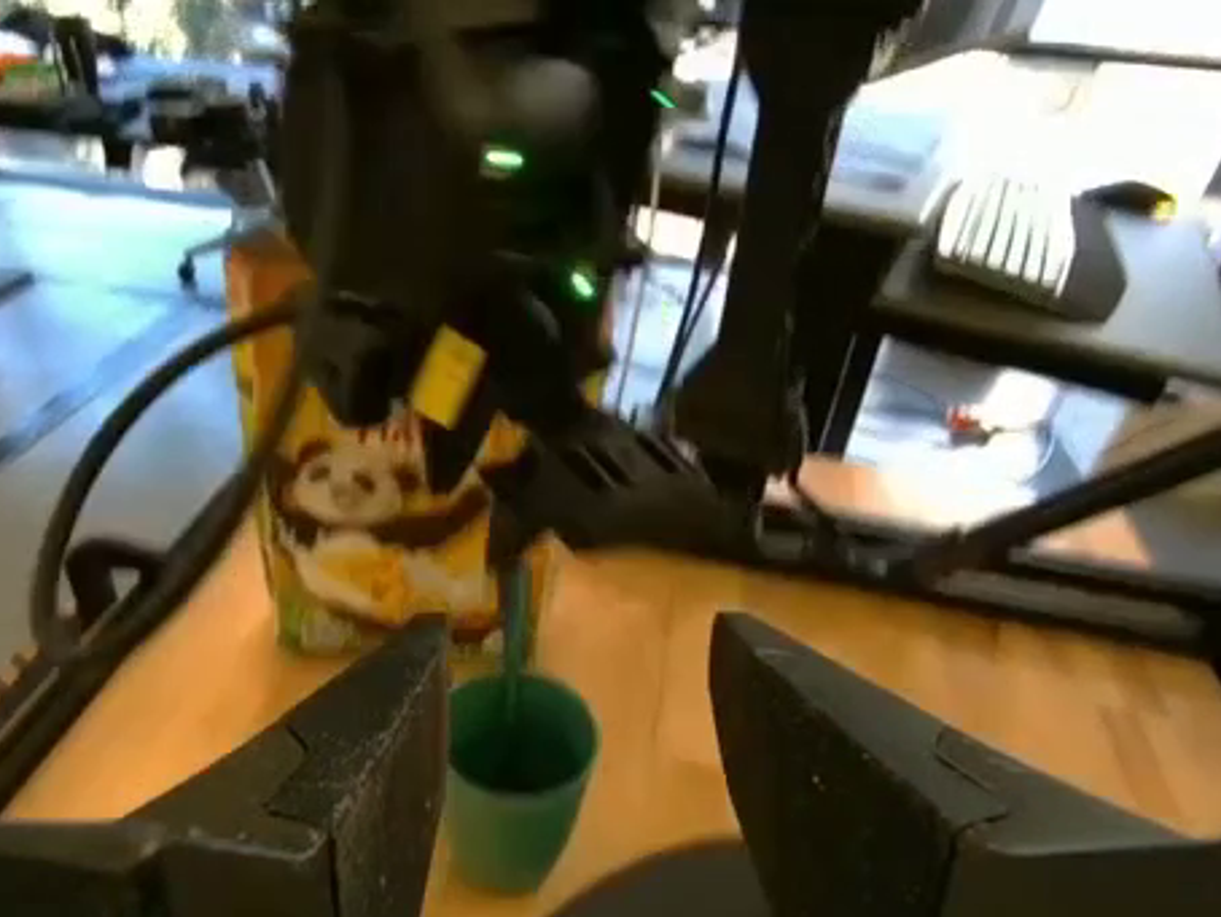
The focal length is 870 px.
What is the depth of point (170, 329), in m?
2.831
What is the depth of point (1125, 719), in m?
0.562
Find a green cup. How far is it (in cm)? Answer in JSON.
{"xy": [523, 756], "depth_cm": 44.9}
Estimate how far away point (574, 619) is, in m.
0.612
